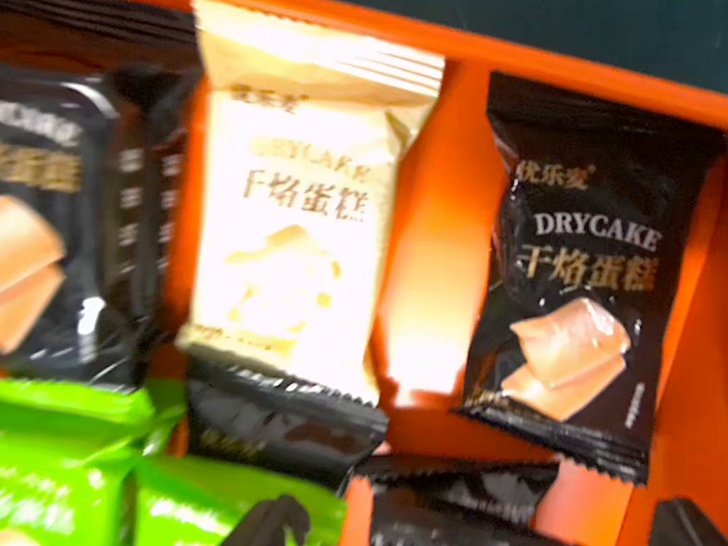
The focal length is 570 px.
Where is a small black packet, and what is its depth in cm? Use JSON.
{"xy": [489, 487], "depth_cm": 14.5}
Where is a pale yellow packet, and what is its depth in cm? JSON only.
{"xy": [320, 96], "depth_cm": 13.0}
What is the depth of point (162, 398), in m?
0.143
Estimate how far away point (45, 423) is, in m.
0.133
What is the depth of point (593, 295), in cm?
12.7
